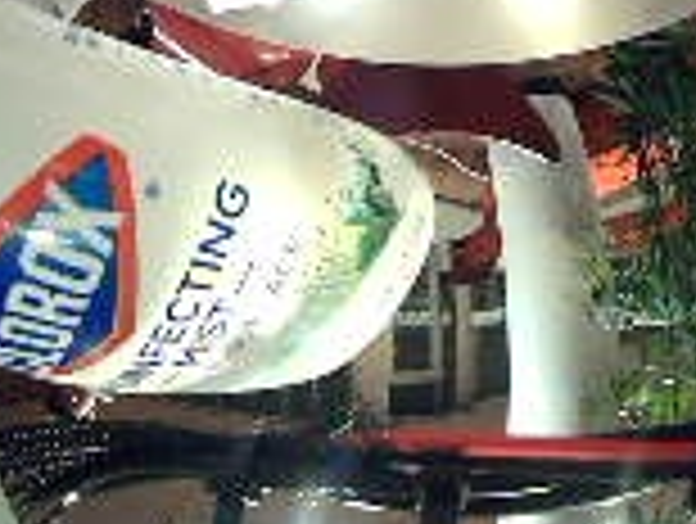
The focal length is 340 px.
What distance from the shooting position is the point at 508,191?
4.945ft

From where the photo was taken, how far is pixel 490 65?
56.8 centimetres

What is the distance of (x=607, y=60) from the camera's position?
85.5 centimetres

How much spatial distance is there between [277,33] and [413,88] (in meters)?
0.304

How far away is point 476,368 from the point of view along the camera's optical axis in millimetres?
3844

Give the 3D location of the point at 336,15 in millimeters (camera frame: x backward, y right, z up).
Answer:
(-254, -9, 220)

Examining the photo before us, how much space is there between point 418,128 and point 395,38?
0.212 metres

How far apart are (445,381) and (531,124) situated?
3734 mm

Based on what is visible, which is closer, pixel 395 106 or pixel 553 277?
pixel 395 106

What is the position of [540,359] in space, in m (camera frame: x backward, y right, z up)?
(-1.196, 0.663, -0.400)

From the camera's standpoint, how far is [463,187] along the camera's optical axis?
2651 mm

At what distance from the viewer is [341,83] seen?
55.3cm

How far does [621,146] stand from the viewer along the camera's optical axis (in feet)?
4.932

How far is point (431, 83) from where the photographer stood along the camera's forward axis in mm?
516

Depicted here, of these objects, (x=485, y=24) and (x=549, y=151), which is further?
(x=549, y=151)

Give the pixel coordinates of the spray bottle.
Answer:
[88,255]

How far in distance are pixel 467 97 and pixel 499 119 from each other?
0.068m

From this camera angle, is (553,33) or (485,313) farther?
(485,313)
